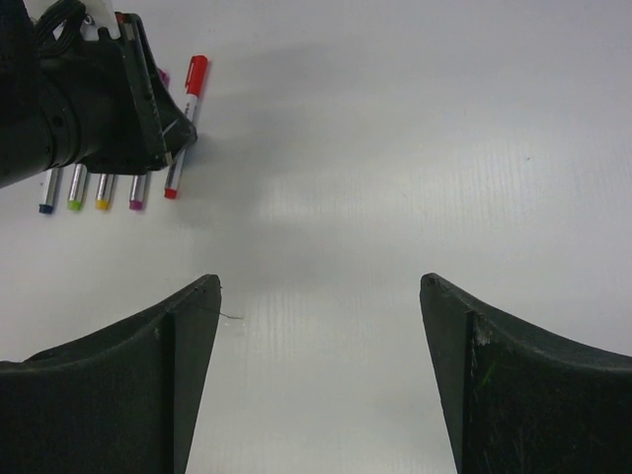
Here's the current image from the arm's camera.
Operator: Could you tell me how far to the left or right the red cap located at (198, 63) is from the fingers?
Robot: 114 millimeters to the left
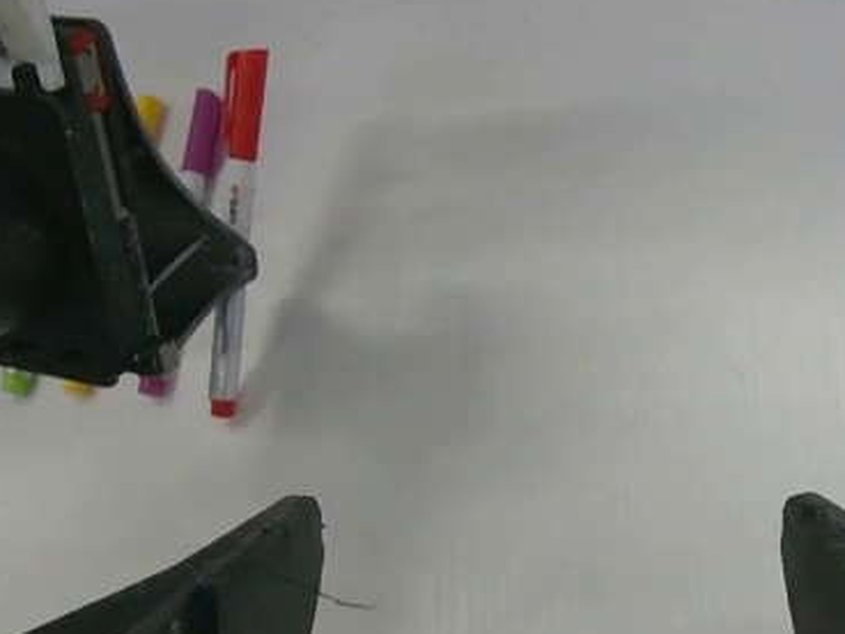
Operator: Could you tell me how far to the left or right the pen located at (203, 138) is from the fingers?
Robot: 153 millimeters to the left
